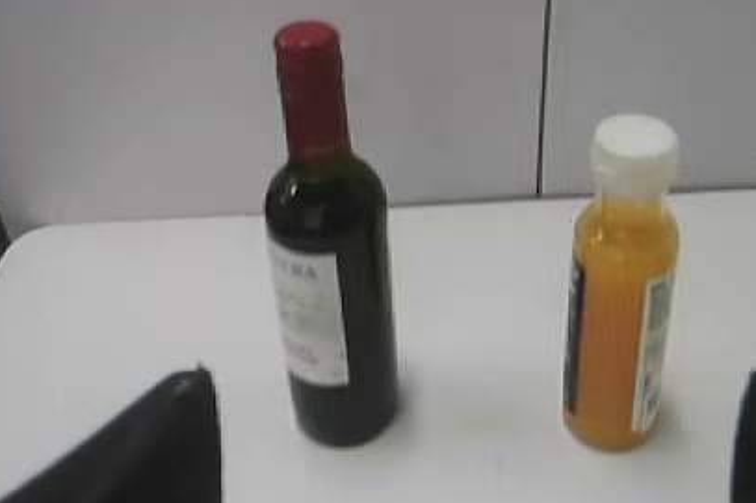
estimated depth of the dark bottle - 0.428 meters
the dark bottle lateral side - left
